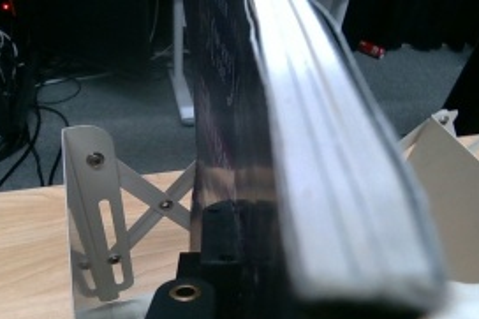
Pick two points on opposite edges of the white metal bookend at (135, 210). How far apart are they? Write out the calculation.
Physical size ≈ 7.4 cm
Opposite edges: (69, 215), (183, 207)
Apparent size = √((183 - 69)² + (215 - 207)²) = 114 px
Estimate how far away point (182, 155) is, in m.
1.41
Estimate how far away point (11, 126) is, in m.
1.35
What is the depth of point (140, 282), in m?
0.33
